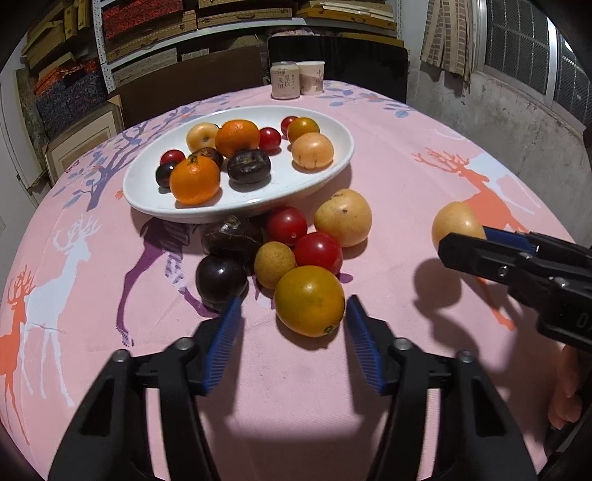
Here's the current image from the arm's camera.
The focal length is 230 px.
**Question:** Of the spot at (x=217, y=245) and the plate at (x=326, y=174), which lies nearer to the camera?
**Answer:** The spot at (x=217, y=245).

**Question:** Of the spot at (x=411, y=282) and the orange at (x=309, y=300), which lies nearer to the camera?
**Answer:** The orange at (x=309, y=300).

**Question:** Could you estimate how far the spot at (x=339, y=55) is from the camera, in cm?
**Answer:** 103.2 cm.

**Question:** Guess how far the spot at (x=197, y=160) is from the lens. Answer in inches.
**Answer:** 6.7 in.

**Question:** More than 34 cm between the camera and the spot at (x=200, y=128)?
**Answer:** Nope.

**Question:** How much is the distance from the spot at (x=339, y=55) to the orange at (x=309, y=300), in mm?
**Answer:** 1538 mm.

